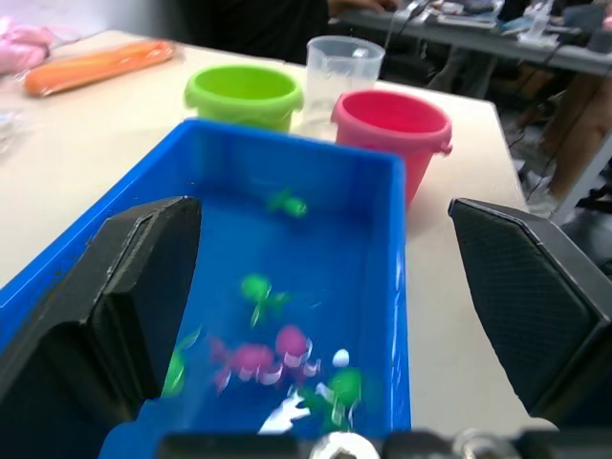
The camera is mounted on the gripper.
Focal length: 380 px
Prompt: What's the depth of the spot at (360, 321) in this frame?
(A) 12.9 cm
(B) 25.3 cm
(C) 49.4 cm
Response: (B) 25.3 cm

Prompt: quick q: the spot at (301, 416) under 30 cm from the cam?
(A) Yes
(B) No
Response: (A) Yes

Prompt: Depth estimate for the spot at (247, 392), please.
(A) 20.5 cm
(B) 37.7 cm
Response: (A) 20.5 cm

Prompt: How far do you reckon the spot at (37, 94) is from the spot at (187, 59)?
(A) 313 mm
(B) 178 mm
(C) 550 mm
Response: (A) 313 mm

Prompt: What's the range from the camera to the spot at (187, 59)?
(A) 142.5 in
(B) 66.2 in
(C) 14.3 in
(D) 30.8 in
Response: (D) 30.8 in

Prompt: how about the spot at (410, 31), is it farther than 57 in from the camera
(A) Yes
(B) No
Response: (B) No

